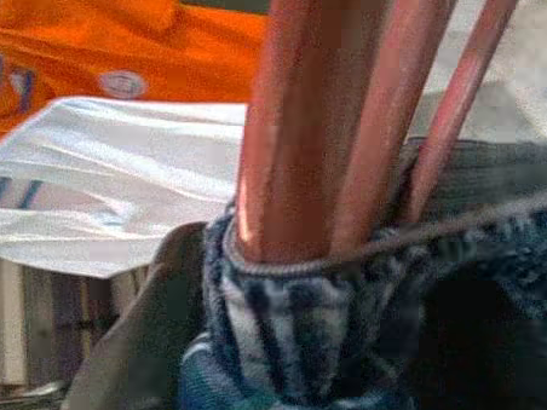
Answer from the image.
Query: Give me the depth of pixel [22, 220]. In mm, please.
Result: 739 mm.
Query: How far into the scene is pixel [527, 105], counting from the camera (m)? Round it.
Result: 0.83 m.
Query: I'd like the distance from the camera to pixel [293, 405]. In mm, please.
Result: 61 mm.
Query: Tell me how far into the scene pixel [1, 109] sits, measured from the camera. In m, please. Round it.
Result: 0.76 m.
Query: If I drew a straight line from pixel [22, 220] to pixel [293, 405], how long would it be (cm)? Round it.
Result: 77 cm.
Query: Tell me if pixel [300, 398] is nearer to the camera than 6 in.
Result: Yep.
